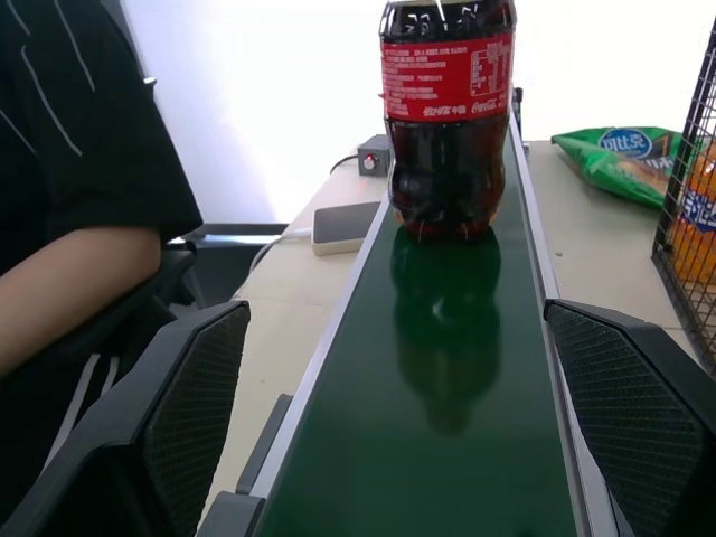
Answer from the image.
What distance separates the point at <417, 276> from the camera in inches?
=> 8.4 inches
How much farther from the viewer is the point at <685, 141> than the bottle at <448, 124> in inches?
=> 3.3 inches
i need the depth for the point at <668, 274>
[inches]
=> 12.1 inches
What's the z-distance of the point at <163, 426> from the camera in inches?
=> 2.4 inches
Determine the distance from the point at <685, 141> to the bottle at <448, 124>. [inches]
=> 7.6 inches
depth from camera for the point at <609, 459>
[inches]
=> 3.1 inches
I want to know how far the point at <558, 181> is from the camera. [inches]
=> 18.7 inches
